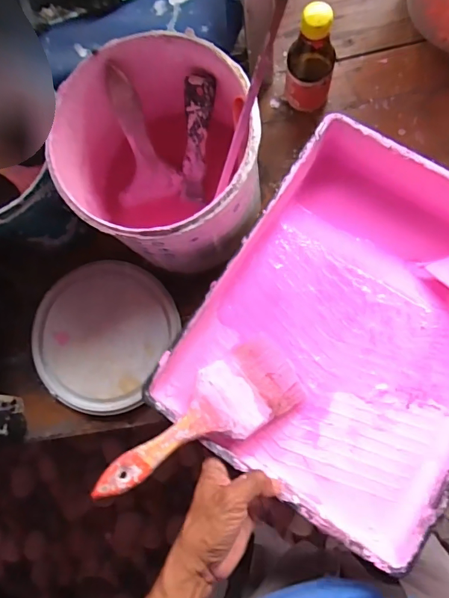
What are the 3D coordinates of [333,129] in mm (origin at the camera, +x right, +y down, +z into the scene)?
(118, -184, 486)

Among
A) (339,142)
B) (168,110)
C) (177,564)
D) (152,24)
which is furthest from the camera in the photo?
(152,24)

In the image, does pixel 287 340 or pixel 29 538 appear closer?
pixel 287 340

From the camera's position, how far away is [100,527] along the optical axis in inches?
49.95

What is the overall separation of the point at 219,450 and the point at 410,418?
191 millimetres

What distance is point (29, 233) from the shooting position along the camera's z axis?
48.5cm

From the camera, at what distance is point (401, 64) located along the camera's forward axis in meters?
0.55

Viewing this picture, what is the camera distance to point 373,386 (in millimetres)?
449

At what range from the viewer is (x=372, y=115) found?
1.798 feet

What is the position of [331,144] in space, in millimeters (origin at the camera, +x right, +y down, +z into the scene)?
(120, -174, 504)

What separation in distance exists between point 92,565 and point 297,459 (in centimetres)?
110.5

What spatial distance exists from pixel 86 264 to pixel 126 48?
26.3 cm

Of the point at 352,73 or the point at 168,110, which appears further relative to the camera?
the point at 352,73

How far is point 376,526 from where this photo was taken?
407 millimetres

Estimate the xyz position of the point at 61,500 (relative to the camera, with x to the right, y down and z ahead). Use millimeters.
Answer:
(-469, 578, 1289)

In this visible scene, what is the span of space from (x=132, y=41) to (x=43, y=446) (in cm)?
121.6

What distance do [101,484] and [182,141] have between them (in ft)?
1.09

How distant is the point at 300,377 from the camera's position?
1.481 feet

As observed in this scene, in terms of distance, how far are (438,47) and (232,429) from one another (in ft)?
1.67

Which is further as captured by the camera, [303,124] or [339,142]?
[303,124]

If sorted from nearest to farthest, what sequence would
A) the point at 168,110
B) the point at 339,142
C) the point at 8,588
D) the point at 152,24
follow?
1. the point at 168,110
2. the point at 339,142
3. the point at 152,24
4. the point at 8,588

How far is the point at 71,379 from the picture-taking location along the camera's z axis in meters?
0.54

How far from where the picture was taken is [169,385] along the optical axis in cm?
44.5
